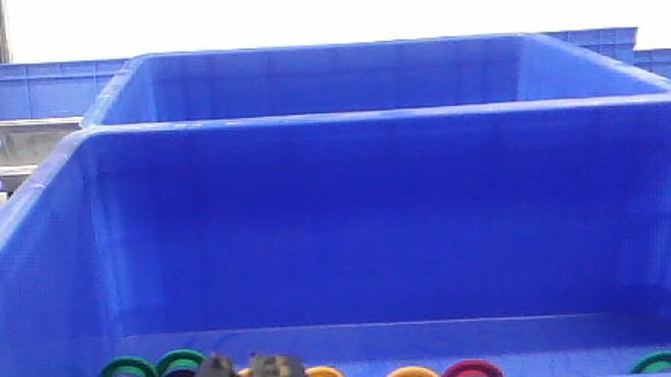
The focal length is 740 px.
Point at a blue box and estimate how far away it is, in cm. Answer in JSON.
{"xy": [483, 68], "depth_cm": 80.0}
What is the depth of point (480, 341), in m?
0.526
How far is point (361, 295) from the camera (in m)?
0.541
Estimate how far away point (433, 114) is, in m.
0.491
